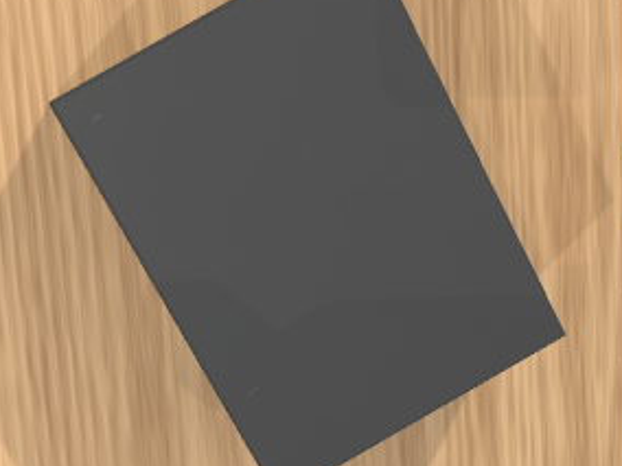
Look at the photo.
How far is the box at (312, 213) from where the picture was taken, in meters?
0.231 meters
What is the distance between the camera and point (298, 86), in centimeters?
22.7 centimeters
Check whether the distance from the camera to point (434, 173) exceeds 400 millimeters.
no
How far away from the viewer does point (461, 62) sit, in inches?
10.6 inches
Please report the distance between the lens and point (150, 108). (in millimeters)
221 millimeters
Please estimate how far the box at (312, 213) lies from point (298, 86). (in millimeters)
26 millimeters
